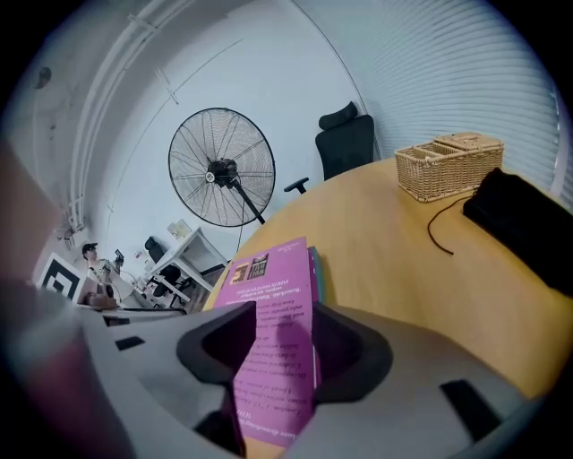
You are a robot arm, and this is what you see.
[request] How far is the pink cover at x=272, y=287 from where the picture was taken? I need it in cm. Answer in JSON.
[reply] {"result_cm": 16.0}
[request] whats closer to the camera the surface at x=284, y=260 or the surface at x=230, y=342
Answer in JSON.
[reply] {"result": "surface at x=230, y=342"}
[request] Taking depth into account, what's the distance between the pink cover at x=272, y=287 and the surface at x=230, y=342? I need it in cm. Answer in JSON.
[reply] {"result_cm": 10.1}
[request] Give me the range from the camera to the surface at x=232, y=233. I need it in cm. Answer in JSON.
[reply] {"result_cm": 159.3}
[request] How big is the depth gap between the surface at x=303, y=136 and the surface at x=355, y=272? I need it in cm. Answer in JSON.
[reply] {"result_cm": 82.8}
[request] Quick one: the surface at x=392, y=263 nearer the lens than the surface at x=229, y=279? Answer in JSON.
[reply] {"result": true}
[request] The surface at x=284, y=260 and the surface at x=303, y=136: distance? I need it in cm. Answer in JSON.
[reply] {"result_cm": 121.5}
